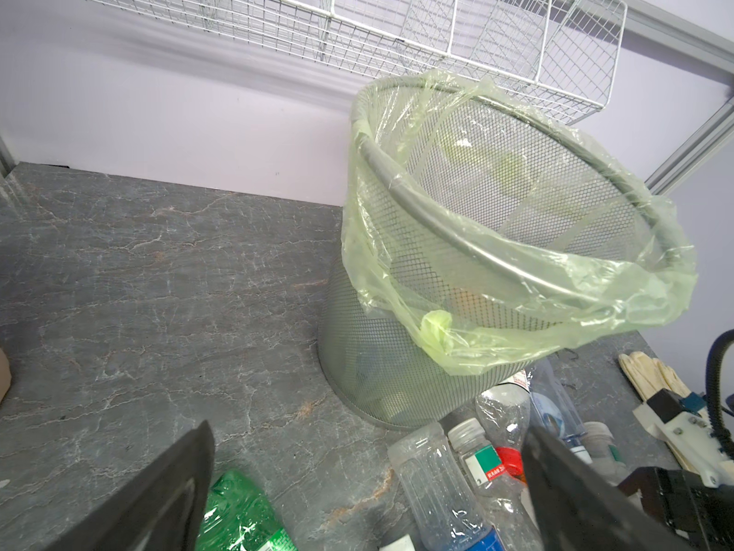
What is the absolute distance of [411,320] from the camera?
20.4 cm

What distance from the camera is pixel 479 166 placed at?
1.214 feet

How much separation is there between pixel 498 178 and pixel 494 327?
0.784 feet

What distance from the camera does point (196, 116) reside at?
461 millimetres

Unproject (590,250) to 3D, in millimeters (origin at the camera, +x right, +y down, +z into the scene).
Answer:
(213, -23, 300)

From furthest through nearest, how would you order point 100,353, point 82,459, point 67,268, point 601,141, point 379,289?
point 601,141
point 67,268
point 100,353
point 82,459
point 379,289

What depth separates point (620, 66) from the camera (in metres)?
0.509

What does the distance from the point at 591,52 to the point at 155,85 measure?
651 mm

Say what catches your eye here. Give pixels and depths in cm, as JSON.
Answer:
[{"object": "green bottle", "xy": [241, 516], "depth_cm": 26.6}]

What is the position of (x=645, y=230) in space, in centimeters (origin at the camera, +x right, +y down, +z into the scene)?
(22.1, -3.4, 25.1)

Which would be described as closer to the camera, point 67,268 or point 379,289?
point 379,289

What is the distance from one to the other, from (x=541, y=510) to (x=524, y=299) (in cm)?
9.3

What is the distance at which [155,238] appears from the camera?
1.454 ft

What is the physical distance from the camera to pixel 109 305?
366mm

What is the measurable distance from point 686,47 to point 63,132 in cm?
93.4

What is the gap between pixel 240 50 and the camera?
0.413 meters

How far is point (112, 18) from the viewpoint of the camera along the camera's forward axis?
367 millimetres

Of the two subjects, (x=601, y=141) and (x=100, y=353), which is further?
(x=601, y=141)
